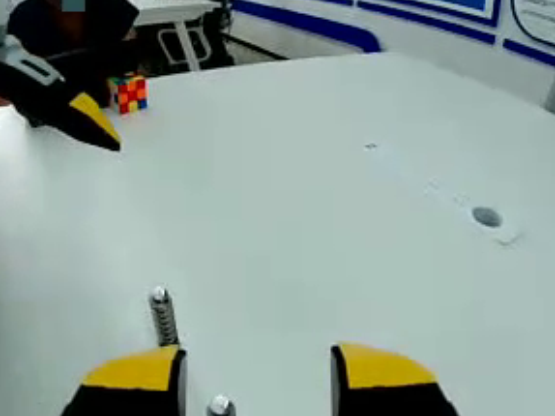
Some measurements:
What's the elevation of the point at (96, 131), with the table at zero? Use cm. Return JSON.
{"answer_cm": 14.9}
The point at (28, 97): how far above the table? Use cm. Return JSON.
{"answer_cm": 17.2}
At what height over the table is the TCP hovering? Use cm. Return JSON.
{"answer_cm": 14.4}
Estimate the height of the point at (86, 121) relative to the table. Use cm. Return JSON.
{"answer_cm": 15.5}
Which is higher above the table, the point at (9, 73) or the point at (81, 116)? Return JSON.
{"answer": "point at (9, 73)"}
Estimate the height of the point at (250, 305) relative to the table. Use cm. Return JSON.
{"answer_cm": 0.0}
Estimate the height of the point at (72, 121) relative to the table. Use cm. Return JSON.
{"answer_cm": 15.5}
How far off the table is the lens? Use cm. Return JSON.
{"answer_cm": 25.6}
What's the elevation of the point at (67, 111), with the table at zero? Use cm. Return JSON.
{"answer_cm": 16.3}
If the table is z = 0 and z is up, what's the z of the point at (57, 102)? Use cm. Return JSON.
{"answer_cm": 16.9}
